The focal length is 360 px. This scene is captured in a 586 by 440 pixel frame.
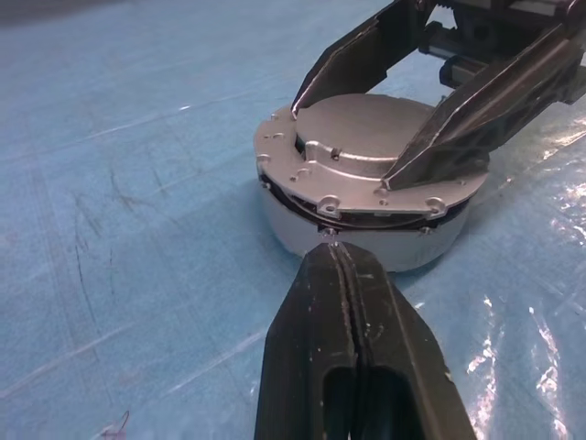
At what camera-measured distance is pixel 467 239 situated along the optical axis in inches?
6.58

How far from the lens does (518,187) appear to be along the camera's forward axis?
0.622 ft

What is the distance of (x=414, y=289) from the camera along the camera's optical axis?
0.494ft

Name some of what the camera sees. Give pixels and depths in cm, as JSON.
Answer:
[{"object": "motor housing", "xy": [366, 240], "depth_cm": 12.9}]

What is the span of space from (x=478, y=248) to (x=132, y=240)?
6.35 inches

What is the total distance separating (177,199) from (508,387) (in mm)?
167

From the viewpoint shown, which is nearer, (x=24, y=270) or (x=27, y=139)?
(x=24, y=270)

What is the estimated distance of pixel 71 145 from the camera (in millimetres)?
229

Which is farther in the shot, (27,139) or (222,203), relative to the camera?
(27,139)

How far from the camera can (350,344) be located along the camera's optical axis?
6.2 cm

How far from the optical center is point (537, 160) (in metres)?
0.203

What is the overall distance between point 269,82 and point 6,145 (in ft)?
0.592

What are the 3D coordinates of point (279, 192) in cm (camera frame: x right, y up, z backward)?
(-0.6, 1.1, -13.6)

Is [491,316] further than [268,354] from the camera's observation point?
Yes

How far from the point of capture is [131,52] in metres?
0.318

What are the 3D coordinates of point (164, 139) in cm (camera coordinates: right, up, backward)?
(-8.3, 5.2, -22.8)

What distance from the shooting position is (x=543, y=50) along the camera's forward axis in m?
0.115

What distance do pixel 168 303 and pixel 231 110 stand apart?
5.82 inches
